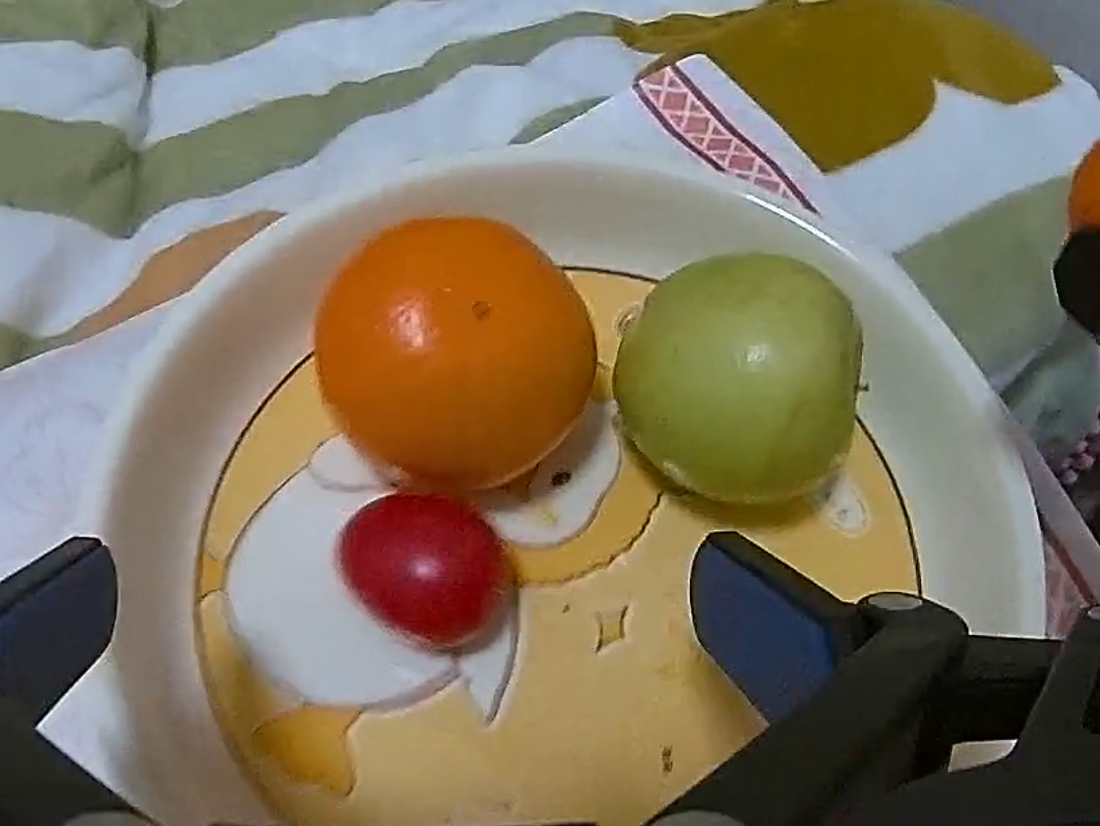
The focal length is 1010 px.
Which side of the frame, left or right, would you cut away to lose the green fruit near (738,376) while keeping the small red fruit near (421,569)?
Right.
To widen the gap between the green fruit near (738,376) and the small red fruit near (421,569) by moving only the green fruit near (738,376), should it be shoved right or left in the image?
Right.
If you pan a magnifier upward starting at the photo's bottom edge, which of the green fruit near (738,376) or the small red fruit near (421,569) does it pass over first?
The small red fruit.
